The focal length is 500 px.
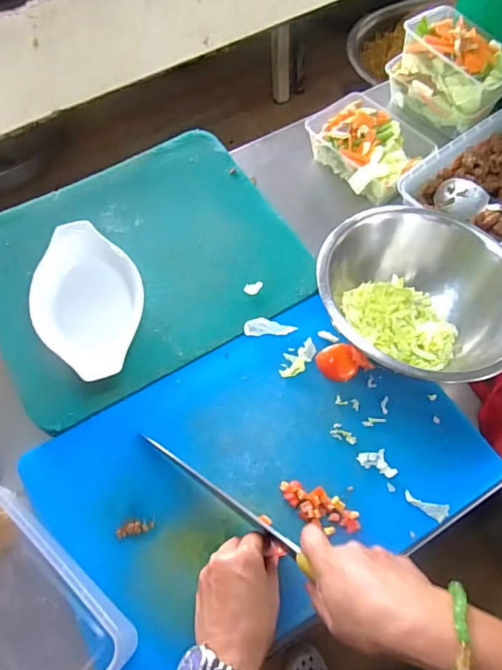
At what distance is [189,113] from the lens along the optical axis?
2112 millimetres

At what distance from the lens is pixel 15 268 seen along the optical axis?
2.212 ft

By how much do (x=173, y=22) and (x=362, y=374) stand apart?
0.48m

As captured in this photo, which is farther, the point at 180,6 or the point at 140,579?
the point at 140,579

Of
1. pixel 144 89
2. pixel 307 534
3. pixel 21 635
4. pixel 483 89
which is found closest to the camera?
pixel 307 534

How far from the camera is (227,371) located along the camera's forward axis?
593 millimetres

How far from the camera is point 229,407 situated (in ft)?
1.86

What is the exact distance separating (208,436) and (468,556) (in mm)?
995

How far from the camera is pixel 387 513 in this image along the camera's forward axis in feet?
1.62

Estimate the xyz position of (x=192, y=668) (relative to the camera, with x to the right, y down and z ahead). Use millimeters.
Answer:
(-43, 251, 365)

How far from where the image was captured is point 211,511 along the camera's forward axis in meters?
0.51

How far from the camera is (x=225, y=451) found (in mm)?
543

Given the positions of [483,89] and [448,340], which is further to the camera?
[483,89]

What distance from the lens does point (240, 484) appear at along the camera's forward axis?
0.52 m

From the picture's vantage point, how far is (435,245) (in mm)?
548

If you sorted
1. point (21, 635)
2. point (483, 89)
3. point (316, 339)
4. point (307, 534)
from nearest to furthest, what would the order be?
point (307, 534)
point (21, 635)
point (316, 339)
point (483, 89)

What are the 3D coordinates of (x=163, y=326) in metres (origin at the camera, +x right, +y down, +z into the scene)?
(-0.104, -0.008, 0.615)

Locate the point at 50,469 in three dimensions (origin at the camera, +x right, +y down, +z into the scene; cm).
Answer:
(-21.3, 14.7, 54.5)

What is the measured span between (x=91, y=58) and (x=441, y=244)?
1.603ft

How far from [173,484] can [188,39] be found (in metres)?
0.46

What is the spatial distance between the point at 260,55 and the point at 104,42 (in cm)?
213.8

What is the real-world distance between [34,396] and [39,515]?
0.14 m

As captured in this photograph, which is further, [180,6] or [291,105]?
[291,105]
